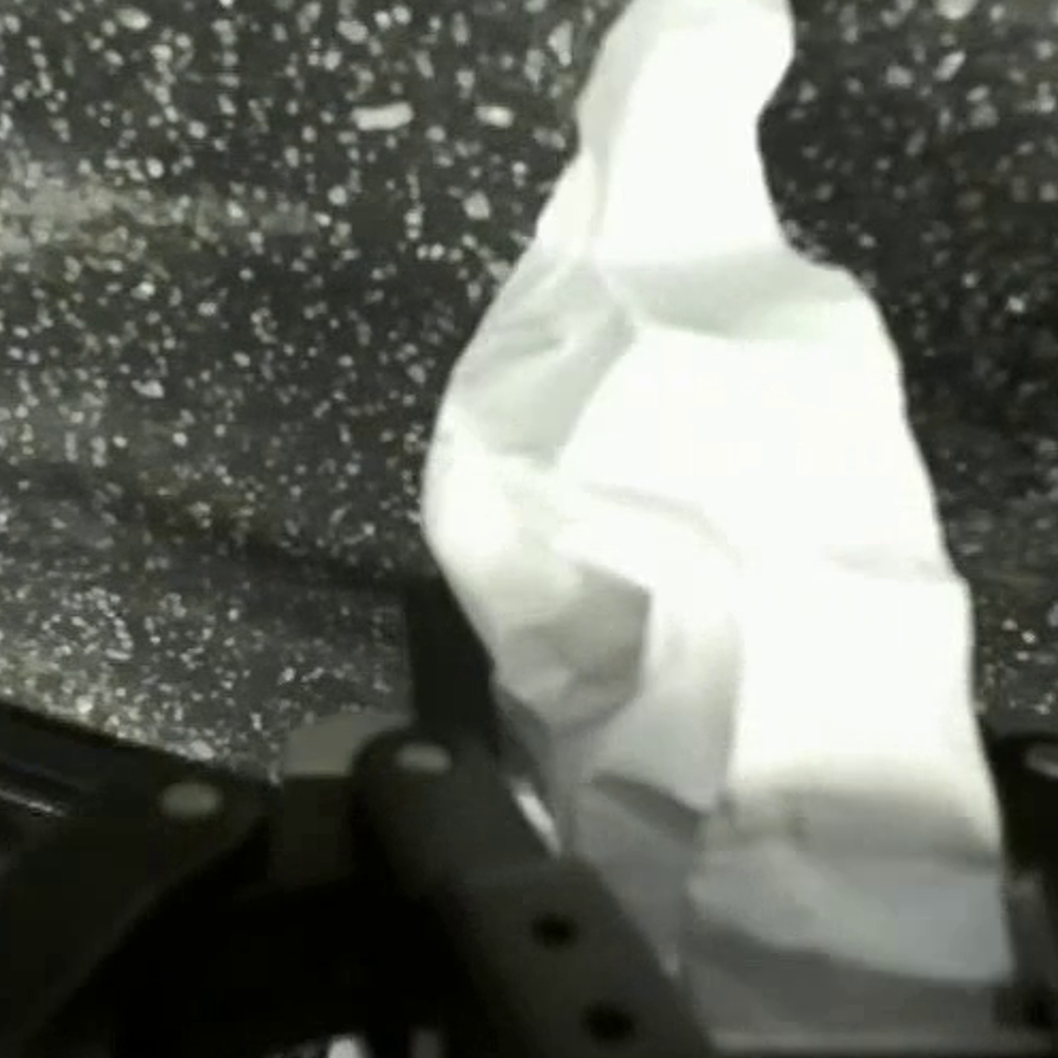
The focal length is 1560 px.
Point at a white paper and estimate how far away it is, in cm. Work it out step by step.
Position in the image: (679, 508)
Endpoints: (451, 580), (913, 442)
Span in the image = √((913 - 451)² + (580 - 442)²) = 482 px
Actual span ≈ 4.1 cm
Distance = focal length · actual span / span in the image = 1560 · 4.1 / 482 = 13.3 cm
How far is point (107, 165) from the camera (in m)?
0.19
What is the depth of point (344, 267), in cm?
19.0
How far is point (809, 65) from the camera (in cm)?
15.5
